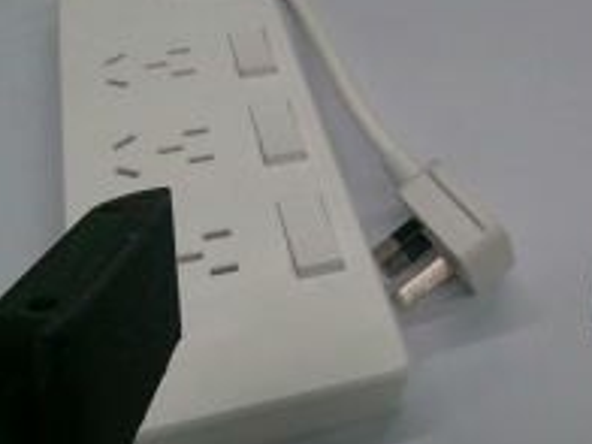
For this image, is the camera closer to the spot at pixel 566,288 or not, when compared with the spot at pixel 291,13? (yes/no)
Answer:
Yes
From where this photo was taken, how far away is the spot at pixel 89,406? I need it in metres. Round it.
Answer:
About 0.08 metres
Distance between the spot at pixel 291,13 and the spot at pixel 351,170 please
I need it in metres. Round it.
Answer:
About 0.10 metres
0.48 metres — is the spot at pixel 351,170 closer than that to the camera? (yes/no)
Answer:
Yes
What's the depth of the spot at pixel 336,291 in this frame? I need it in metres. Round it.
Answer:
About 0.18 metres
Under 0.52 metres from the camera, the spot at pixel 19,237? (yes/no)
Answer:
Yes
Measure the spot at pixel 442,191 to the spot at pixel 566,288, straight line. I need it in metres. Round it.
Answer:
About 0.06 metres
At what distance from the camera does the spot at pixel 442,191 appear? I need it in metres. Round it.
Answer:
About 0.19 metres
